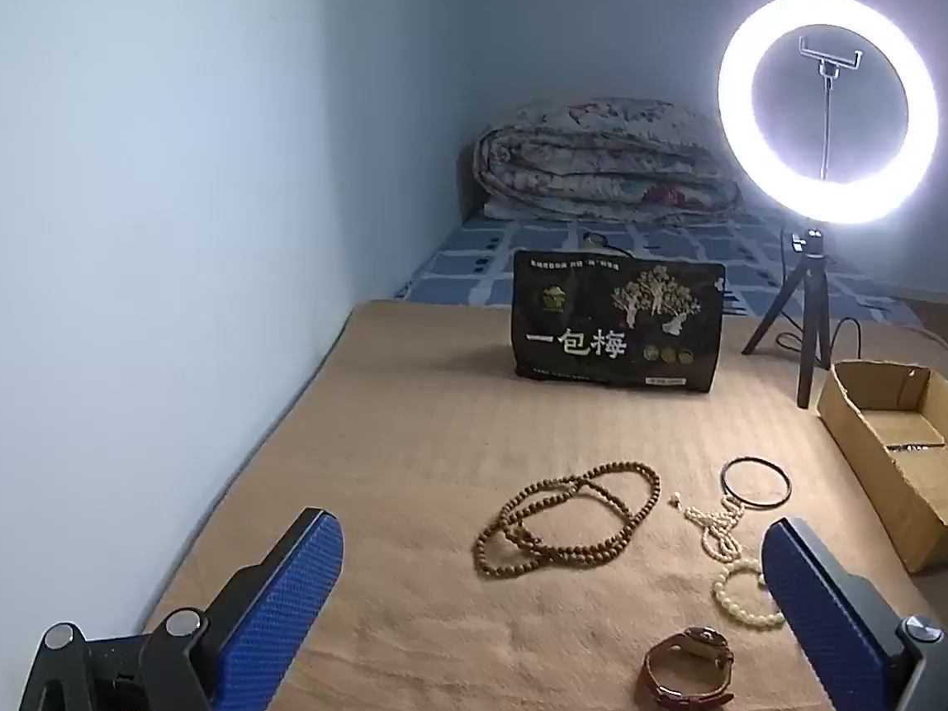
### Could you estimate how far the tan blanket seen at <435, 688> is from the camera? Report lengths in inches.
10.8 in.

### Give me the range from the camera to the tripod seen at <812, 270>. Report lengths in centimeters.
53.0 cm.

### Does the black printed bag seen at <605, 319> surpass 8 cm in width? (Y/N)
Y.

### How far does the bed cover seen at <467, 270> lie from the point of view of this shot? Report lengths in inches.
38.1 in.

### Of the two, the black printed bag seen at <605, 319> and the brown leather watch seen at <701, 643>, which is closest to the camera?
The brown leather watch.

